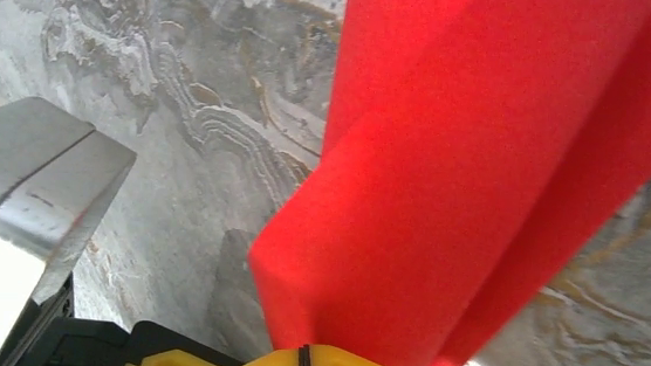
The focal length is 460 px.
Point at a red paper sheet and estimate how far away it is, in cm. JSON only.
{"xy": [513, 99], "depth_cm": 8.0}
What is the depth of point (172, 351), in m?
0.13
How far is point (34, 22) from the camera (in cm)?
23.1
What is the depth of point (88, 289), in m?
0.22
